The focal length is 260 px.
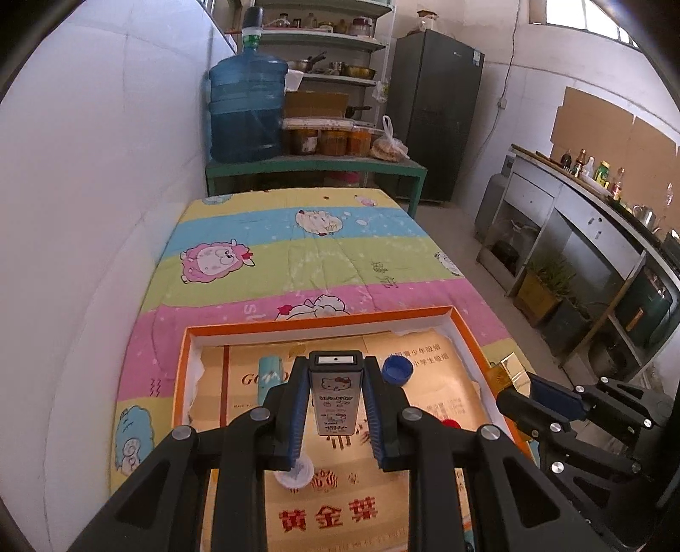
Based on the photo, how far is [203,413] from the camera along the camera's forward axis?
0.194 metres

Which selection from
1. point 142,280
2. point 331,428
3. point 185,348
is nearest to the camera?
point 331,428

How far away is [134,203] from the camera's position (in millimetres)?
278

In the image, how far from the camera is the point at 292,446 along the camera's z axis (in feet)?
0.229

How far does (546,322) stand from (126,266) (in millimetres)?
1553

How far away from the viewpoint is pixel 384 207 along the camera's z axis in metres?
0.566

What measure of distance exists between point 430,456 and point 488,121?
2.402m

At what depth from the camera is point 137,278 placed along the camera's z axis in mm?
293

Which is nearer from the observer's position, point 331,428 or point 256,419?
point 256,419

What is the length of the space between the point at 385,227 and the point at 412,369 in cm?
32.3

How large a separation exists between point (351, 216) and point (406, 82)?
1.704 meters

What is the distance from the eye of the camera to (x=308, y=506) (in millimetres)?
154

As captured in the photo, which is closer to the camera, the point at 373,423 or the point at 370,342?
the point at 373,423

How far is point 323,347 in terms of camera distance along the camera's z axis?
0.270 metres

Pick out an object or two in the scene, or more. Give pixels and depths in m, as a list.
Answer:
- slim Hello Kitty box (335, 393): 0.118 m
- blue cap (398, 370): 0.245 m
- striped cartoon cloth (298, 251): 0.399 m
- orange-rimmed tray (323, 324): 0.266 m
- gold box (508, 370): 0.134 m
- green bench (315, 168): 0.811 m

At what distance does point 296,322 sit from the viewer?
0.257m

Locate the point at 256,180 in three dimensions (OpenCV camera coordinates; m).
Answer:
(-0.366, -0.529, 1.065)

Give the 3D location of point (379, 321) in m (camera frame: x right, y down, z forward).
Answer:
(0.046, 0.026, 0.281)
